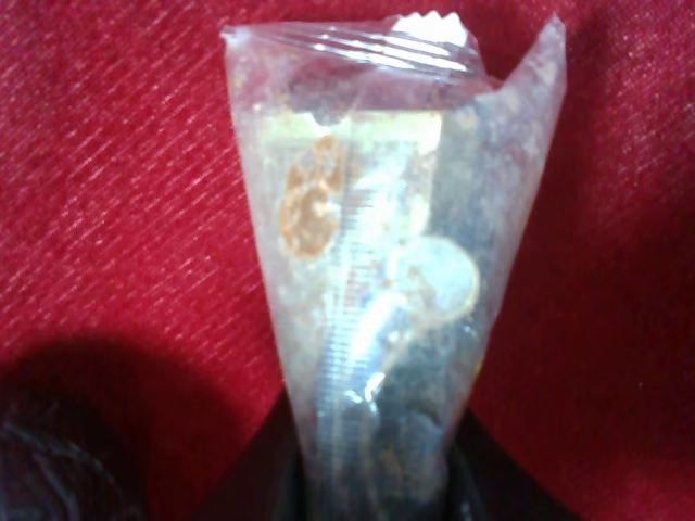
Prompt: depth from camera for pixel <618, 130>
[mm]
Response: 119 mm.

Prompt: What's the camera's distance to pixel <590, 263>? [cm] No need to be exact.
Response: It's about 13 cm away.

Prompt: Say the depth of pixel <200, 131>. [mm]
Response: About 124 mm from the camera.

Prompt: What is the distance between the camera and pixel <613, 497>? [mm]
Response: Roughly 144 mm from the viewpoint.

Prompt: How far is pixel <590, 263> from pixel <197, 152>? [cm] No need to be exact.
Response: Around 8 cm, point to point.

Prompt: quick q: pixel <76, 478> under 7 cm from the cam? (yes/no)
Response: no

